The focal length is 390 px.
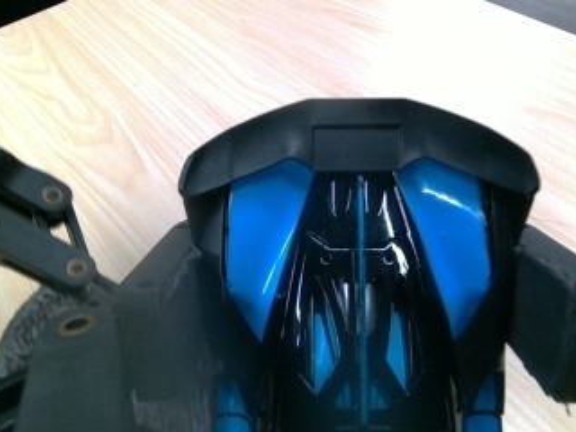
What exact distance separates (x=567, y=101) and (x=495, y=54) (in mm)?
71

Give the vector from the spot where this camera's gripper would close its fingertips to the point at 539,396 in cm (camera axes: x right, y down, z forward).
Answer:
(9.9, 7.6, 5.9)

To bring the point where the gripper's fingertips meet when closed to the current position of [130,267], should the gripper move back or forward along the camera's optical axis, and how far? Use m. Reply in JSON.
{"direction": "forward", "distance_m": 0.124}

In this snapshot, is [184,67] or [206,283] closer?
[206,283]

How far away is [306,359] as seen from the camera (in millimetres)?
79

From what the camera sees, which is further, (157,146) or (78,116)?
(78,116)

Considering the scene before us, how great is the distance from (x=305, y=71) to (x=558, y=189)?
207 mm

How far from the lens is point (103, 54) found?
0.367 metres

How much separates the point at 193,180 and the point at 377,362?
2.04 inches

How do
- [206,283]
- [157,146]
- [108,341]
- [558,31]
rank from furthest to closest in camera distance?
[558,31]
[157,146]
[206,283]
[108,341]

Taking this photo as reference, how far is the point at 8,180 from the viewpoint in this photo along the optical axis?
11.1cm

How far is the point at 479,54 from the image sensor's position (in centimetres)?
31.3

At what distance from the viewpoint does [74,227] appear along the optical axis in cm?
12.1

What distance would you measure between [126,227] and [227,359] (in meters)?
0.196

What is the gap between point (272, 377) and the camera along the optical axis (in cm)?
8.0

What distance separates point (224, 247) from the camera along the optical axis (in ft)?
0.259

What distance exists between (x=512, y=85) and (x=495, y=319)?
10.99 inches

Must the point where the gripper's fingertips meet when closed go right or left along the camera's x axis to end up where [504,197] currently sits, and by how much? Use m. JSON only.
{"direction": "right", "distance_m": 0.026}

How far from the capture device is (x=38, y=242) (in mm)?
114

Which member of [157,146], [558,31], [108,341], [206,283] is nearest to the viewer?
[108,341]

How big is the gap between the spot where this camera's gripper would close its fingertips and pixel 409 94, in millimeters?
222

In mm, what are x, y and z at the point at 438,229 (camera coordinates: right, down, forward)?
(29, 3, 75)

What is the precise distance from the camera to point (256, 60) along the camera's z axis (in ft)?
1.111

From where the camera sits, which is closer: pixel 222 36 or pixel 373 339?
pixel 373 339

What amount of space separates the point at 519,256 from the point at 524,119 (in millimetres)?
241

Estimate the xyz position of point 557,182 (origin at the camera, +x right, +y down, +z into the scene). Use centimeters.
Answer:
(16.9, -2.1, 23.4)

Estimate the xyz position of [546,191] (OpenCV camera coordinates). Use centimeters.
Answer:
(16.0, -1.5, 23.1)
